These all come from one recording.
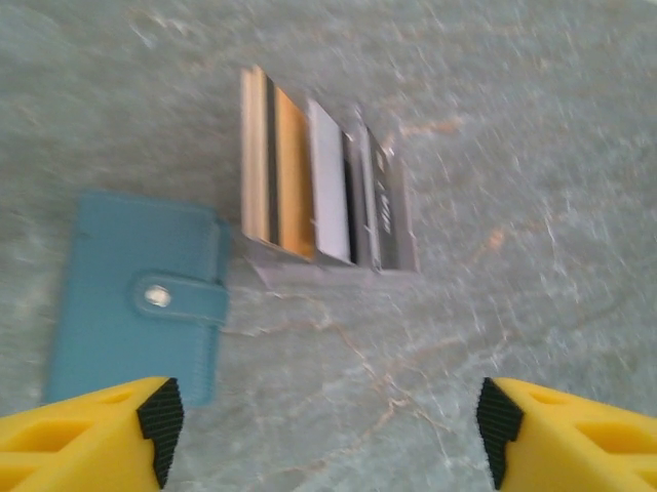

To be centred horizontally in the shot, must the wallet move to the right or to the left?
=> right
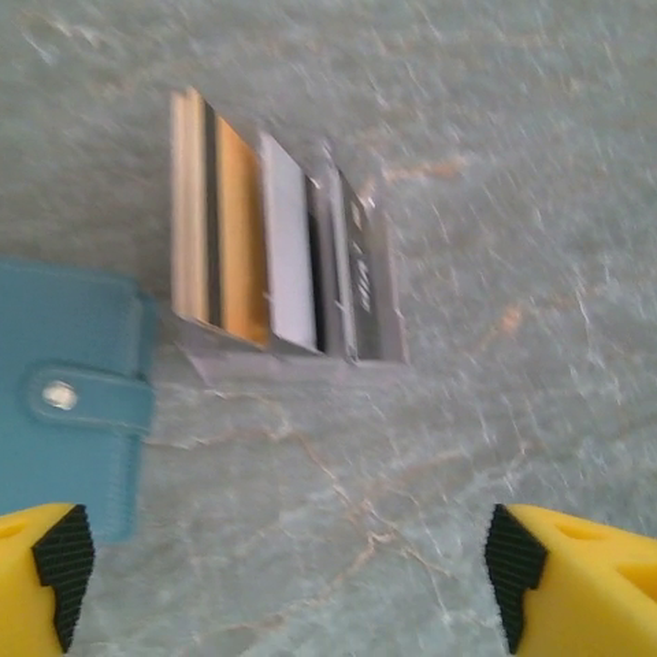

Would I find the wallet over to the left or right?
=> left
